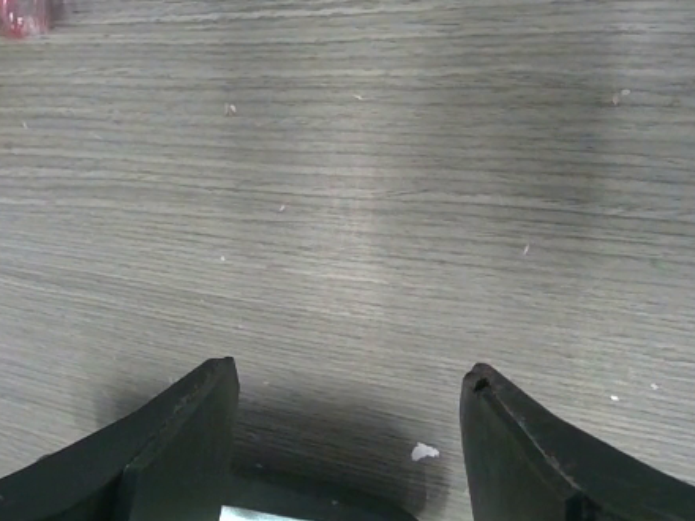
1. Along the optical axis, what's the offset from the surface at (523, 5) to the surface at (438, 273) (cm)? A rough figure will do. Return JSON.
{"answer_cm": 3}
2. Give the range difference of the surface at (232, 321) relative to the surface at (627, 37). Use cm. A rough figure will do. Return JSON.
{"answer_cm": 8}
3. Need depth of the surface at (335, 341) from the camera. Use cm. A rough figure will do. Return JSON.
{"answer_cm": 23}
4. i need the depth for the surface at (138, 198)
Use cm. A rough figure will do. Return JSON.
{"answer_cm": 25}
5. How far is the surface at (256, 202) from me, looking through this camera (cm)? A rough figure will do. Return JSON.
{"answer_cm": 23}
